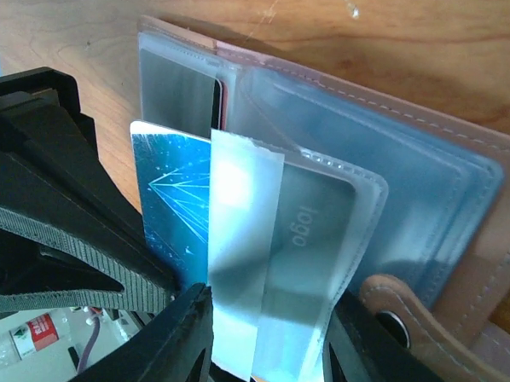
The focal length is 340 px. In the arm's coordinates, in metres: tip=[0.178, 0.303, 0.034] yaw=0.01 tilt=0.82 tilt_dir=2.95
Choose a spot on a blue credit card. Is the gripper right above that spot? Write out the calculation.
Blue credit card: at (173, 159)
Going straight down, the gripper lands at: (271, 297)
Gap right in the picture ≈ -0.014 m
Gap up in the picture ≈ 0.042 m
Picture right, in the arm's axes = (cos(yaw), sin(yaw)) = (cos(0.01), sin(0.01)) = (1.000, 0.010)
Picture up, in the arm's axes = (-sin(yaw), cos(yaw)) = (-0.010, 1.000)
Move = gap right × picture right + gap up × picture up = -0.014 × (1.000, 0.010) + 0.042 × (-0.010, 1.000) = (-0.014, 0.042) m
Target = tip + move = (0.178, 0.303) + (-0.014, 0.042) = (0.164, 0.345) m
Distance to move = √((-0.014)² + 0.042²) = 0.044 m
Lined up (within 0.02 m)? 0.044 ≥ 0.02, so no
